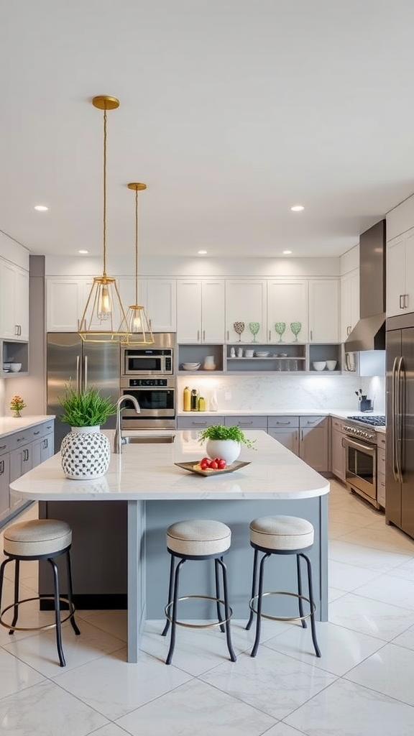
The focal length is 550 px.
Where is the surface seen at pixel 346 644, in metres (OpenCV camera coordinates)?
(0.71, 1.41, 2.82)

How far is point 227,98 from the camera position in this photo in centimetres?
289

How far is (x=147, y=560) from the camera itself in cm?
304

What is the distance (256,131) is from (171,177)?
966mm

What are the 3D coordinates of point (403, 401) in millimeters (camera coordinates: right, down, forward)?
(1592, 271, 4473)

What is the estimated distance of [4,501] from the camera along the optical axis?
196 inches

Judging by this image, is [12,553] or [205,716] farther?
[12,553]

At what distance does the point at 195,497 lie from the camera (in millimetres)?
2561

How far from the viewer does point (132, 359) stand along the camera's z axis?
6793 millimetres

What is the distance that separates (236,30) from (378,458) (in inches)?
157

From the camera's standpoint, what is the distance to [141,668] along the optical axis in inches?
102

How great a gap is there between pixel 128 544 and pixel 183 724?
80 cm

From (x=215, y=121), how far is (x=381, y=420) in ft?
11.7

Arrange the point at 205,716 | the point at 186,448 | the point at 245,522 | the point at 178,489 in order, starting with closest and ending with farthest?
the point at 205,716, the point at 178,489, the point at 245,522, the point at 186,448

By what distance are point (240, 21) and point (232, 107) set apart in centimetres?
72

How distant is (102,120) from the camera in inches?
123

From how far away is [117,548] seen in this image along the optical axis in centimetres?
324

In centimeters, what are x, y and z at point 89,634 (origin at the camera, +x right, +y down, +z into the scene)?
(-62, 141, 293)

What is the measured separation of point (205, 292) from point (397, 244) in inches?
107

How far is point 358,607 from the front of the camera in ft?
10.7

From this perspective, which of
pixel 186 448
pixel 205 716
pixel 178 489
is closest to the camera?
pixel 205 716

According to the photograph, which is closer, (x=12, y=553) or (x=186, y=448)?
(x=12, y=553)

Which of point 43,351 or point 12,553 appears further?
point 43,351
